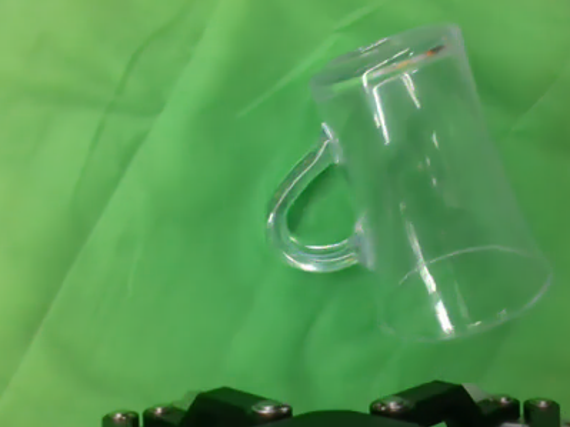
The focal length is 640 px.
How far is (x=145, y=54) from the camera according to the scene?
0.293 meters

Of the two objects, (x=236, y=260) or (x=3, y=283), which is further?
(x=236, y=260)

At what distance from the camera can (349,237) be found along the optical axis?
0.345 meters

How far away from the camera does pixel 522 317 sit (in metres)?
0.395

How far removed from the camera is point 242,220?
1.063ft

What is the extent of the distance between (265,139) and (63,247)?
104 mm

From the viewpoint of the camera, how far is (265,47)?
0.309m

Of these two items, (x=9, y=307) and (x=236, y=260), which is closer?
(x=9, y=307)

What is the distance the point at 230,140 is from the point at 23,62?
93 millimetres

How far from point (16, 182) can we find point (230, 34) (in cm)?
11.4

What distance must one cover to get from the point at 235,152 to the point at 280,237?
0.051 m

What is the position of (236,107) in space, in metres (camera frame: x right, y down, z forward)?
(-0.023, -0.050, 0.311)

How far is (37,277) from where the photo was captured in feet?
0.983

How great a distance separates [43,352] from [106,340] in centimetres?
2.7

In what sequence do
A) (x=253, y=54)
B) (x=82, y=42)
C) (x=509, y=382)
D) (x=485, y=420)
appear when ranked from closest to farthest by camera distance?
(x=485, y=420) < (x=82, y=42) < (x=253, y=54) < (x=509, y=382)

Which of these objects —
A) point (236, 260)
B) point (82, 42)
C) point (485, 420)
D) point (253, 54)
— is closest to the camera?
point (485, 420)

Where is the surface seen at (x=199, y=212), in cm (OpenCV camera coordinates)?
(-4.1, -0.1, 31.6)

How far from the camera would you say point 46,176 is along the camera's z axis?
0.291 metres

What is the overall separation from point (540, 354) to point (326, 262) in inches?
6.86

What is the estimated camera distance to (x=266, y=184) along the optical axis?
0.324m

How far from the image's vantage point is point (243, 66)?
0.307 metres

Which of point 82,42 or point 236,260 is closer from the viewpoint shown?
point 82,42

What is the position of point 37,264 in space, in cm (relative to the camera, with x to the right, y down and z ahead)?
(-10.9, 2.3, 29.8)
